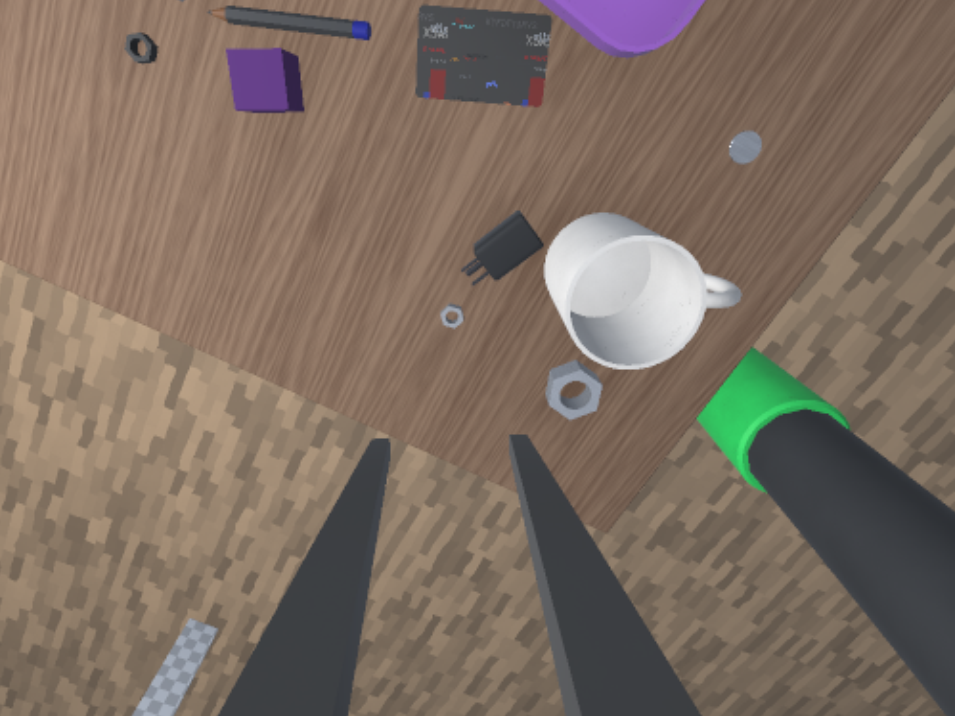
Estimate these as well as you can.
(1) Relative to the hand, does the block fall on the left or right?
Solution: Left
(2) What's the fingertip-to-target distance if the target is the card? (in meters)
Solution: About 0.308 m
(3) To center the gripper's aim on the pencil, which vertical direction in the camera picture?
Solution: Up
